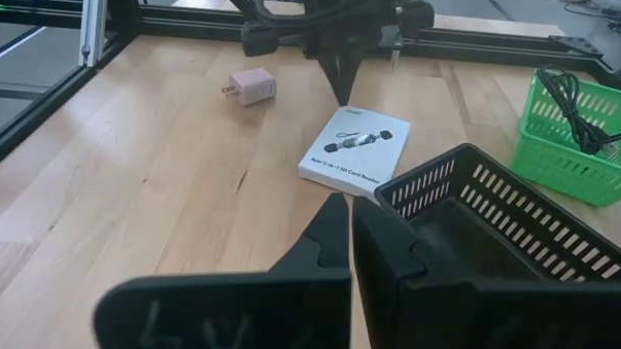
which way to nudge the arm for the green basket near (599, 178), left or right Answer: Looks like right.
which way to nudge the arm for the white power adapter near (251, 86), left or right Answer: Looks like left.
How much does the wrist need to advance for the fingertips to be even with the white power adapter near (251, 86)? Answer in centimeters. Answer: 30.0 centimeters in the pointing direction.
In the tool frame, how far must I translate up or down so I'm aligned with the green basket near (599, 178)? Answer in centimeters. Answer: It's 6.3 centimeters down in the gripper's frame.
